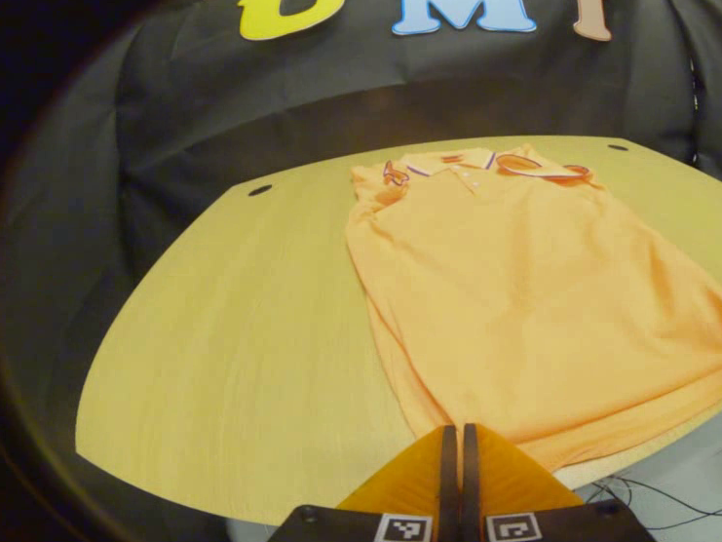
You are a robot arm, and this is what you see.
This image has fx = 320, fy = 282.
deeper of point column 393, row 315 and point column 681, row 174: point column 681, row 174
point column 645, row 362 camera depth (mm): 135
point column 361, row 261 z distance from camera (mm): 326
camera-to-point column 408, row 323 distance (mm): 238
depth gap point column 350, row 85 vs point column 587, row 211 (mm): 377
